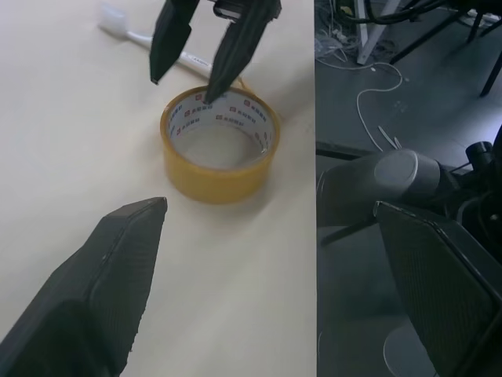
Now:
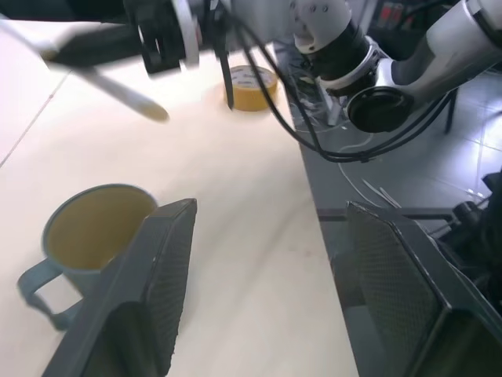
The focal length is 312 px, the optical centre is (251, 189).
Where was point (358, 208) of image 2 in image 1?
on the gripper
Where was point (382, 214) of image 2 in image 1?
on the gripper
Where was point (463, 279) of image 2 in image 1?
on the gripper
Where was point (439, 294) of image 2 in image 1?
on the gripper
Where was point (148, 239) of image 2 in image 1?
on the gripper
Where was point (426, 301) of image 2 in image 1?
on the gripper
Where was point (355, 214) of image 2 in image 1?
on the gripper
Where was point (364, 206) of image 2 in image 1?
on the gripper
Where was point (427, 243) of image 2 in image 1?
on the gripper
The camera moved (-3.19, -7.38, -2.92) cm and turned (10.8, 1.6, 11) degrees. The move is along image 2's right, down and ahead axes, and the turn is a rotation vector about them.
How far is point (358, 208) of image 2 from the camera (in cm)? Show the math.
In image 1: it moves with the camera, so can't triangulate
Depth ≈ 9.4 cm
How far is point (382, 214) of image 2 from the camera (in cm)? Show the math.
In image 1: it moves with the camera, so can't triangulate
Depth ≈ 8.3 cm
